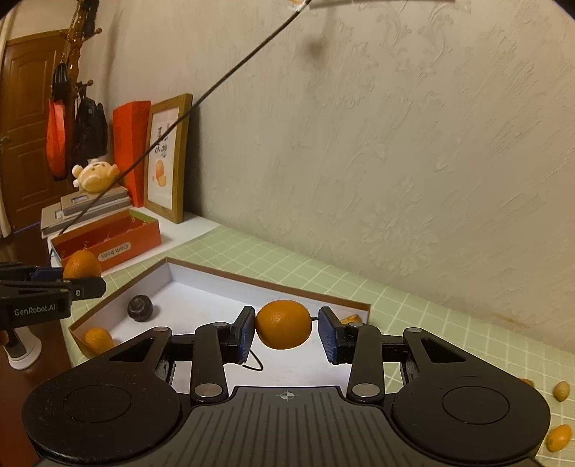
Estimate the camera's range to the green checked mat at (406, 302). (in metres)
0.389m
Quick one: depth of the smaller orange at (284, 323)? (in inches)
5.2in
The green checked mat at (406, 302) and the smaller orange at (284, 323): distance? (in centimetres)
32.3cm
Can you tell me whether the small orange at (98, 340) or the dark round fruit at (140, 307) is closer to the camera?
the small orange
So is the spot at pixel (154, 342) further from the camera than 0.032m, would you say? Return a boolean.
true
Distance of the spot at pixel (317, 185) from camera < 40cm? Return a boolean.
false
